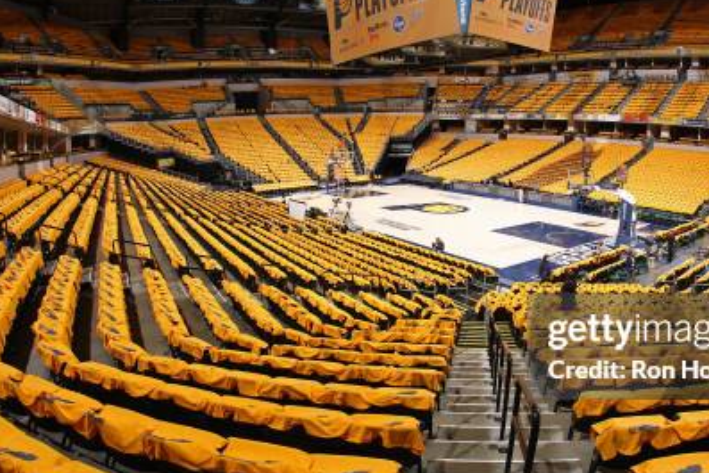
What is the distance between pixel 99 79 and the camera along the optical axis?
47.9m

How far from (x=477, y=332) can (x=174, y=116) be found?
4126 centimetres

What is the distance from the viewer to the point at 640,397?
5.10m

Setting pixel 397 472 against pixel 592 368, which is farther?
pixel 592 368

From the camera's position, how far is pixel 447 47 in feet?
60.2

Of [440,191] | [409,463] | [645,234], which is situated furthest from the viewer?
[440,191]

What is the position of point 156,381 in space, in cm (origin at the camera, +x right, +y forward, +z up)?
(-205, 582, -152)

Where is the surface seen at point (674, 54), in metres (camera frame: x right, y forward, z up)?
(24.29, 35.44, 13.88)

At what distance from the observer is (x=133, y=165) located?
40899 mm

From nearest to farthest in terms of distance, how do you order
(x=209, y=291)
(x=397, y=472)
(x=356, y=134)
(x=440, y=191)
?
(x=397, y=472), (x=209, y=291), (x=440, y=191), (x=356, y=134)

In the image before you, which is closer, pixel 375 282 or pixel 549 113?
pixel 375 282

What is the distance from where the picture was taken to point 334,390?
17.5 feet

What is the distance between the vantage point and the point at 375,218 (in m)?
28.0

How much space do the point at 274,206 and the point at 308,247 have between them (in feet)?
40.1

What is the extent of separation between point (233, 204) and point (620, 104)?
29.1m

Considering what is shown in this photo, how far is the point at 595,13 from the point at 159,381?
5228 centimetres

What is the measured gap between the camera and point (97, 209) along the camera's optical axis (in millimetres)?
20500

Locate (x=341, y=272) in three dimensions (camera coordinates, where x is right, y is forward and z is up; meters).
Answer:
(-0.27, 14.25, -0.97)

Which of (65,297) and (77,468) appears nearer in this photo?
(77,468)

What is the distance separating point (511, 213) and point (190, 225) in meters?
17.3

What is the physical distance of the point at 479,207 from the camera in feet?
98.8

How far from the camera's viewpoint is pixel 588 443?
481 cm

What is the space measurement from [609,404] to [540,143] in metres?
39.1
